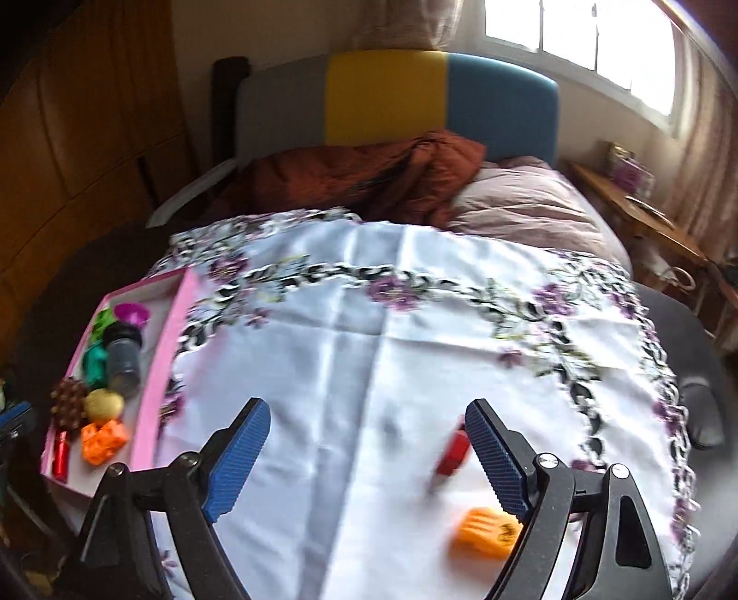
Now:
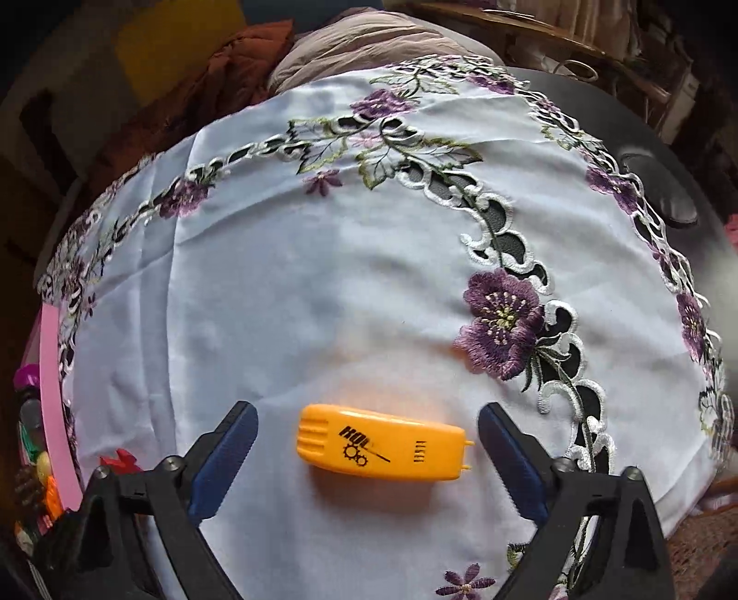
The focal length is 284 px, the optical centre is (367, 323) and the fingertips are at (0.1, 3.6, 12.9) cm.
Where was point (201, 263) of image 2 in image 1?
[406, 366]
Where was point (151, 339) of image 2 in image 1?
[338, 400]
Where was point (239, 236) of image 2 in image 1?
[441, 363]
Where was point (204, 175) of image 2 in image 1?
[413, 283]
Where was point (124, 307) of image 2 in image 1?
[308, 352]
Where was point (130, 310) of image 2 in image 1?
[318, 361]
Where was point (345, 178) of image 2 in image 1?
[524, 361]
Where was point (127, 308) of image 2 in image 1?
[314, 356]
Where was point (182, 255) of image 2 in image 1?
[389, 348]
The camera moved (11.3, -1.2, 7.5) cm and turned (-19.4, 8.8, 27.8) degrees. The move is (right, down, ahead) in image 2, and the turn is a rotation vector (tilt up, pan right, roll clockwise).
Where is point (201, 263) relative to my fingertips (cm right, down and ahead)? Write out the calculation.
Match in image 1: (406, 366)
Lens distortion: too large to triangulate
Depth ≈ 17.6 cm
Right of the camera ≈ -11.9 cm
Down from the camera ≈ -4.3 cm
From the fingertips = (right, down, depth) − fingertips = (-11.9, -4.3, 17.6) − (0.1, 3.6, 12.9) = (-12.0, -7.9, 4.7) cm
If I closed now, would that point be between the fingertips? no
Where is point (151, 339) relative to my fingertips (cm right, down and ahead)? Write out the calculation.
Match in image 1: (338, 400)
Lens distortion: too large to triangulate
Depth ≈ 16.1 cm
Right of the camera ≈ -15.6 cm
Down from the camera ≈ 1.2 cm
From the fingertips = (right, down, depth) − fingertips = (-15.6, 1.2, 16.1) − (0.1, 3.6, 12.9) = (-15.7, -2.4, 3.2) cm
If I closed now, would that point be between the fingertips? no
